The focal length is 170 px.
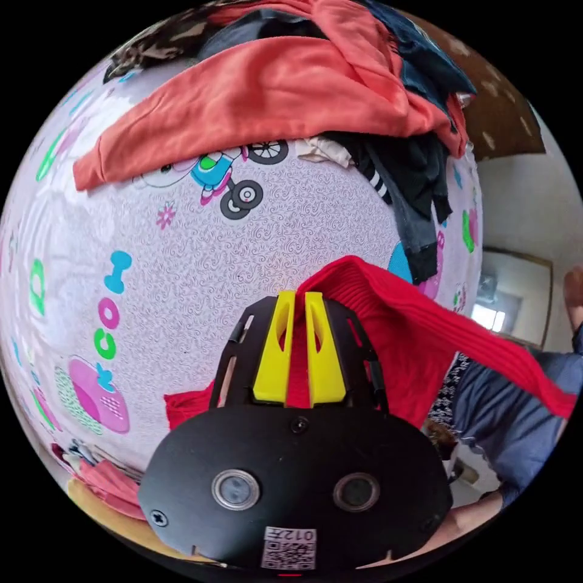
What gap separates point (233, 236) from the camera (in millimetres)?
126

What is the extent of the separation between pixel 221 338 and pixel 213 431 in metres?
0.100

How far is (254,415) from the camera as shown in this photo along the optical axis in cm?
4.9

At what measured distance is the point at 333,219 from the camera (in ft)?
0.497

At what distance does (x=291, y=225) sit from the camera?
0.140m

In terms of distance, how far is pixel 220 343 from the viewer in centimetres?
13.5

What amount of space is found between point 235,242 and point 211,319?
67 millimetres

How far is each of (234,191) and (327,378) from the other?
153 mm

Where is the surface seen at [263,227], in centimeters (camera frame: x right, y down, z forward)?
(-2.7, -5.6, 13.3)

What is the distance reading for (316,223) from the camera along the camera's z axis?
146 mm

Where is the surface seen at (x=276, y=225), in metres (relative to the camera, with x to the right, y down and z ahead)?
(-0.016, -0.059, 0.136)

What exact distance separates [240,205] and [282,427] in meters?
0.147

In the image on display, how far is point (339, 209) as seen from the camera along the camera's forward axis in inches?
6.02

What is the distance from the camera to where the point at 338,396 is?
6.2 centimetres

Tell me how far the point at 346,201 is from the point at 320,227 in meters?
0.046

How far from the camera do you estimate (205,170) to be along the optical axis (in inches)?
4.38

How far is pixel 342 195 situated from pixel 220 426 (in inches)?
7.77

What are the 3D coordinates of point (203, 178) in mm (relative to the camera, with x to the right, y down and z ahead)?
(-78, -99, 112)
